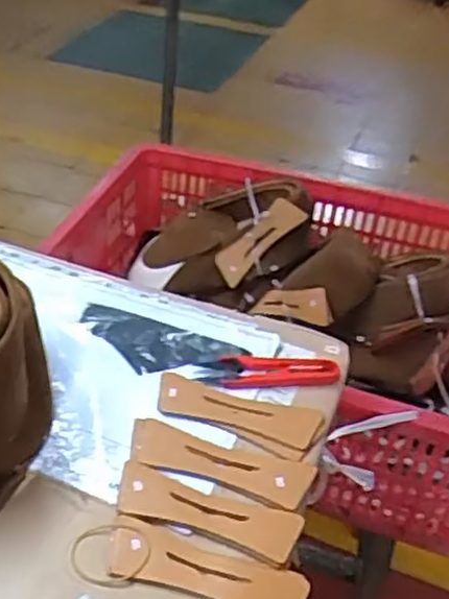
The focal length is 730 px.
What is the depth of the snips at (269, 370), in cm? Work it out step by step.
Opposite edges: (198, 377), (340, 377)
Physical size ≈ 11.7 cm
Size in pixels = 340 - 198 = 142 px
Depth = focal length · physical size / size in pixels = 730 · 11.7 / 142 = 60.1 cm
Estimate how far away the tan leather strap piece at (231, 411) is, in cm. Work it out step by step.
Opposite edges: (159, 391), (320, 433)
Physical size ≈ 13.2 cm
Size in pixels = √((320 - 159)² + (433 - 391)²) = 166 px
Depth = focal length · physical size / size in pixels = 730 · 13.2 / 166 = 58.0 cm
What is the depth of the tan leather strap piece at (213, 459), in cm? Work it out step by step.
Opposite edges: (132, 438), (309, 489)
Physical size ≈ 13.6 cm
Size in pixels = √((309 - 132)² + (489 - 438)²) = 184 px
Depth = focal length · physical size / size in pixels = 730 · 13.6 / 184 = 54.0 cm
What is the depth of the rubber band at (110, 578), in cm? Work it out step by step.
Opposite edges: (69, 554), (149, 554)
Physical size ≈ 5.3 cm
Size in pixels = 149 - 69 = 80 px
Depth = focal length · physical size / size in pixels = 730 · 5.3 / 80 = 48.4 cm
